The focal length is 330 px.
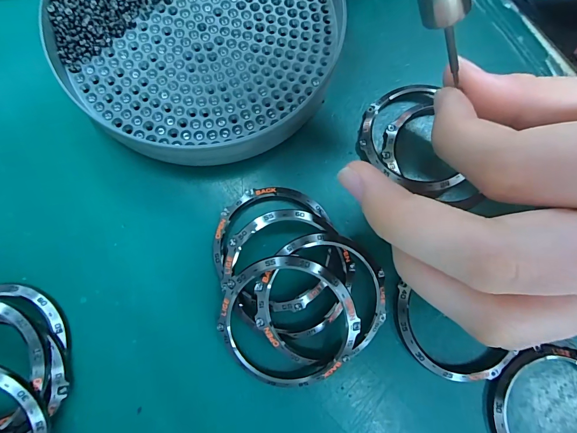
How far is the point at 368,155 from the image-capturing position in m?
0.136

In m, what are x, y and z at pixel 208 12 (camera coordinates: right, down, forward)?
(-0.034, -0.086, 0.140)

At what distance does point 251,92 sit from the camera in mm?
135

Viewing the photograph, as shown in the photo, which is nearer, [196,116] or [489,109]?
[489,109]

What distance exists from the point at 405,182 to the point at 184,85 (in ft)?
0.313

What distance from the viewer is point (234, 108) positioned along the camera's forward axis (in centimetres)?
13.3

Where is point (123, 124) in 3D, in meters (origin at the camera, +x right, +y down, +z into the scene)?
(-0.064, -0.036, 0.130)

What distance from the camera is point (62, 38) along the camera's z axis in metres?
0.131

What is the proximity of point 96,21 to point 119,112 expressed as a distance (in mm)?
38

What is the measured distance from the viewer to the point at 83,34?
0.434 ft

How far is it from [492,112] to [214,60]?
10.5 centimetres

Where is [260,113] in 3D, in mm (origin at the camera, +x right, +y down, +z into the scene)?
(-11, -41, 133)

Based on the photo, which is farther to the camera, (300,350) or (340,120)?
(340,120)

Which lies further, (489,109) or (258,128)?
(258,128)

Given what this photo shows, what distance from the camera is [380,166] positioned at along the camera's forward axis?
133 mm

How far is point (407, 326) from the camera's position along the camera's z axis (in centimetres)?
12.3

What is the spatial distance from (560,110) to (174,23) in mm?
144

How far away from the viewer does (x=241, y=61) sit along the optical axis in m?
0.137

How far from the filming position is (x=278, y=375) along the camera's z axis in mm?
118
